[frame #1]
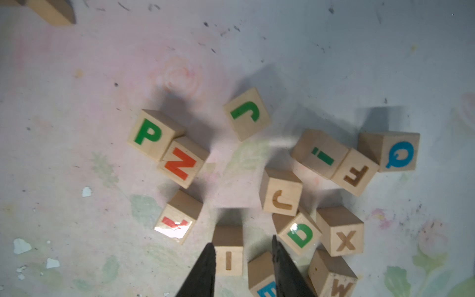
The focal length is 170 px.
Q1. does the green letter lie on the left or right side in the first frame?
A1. left

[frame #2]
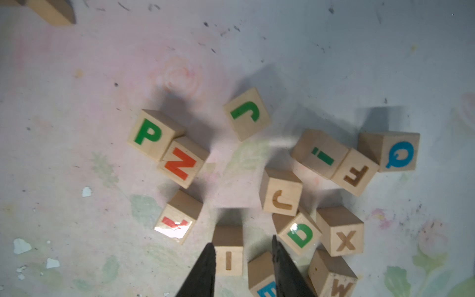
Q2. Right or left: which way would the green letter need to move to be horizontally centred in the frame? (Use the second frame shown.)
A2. right

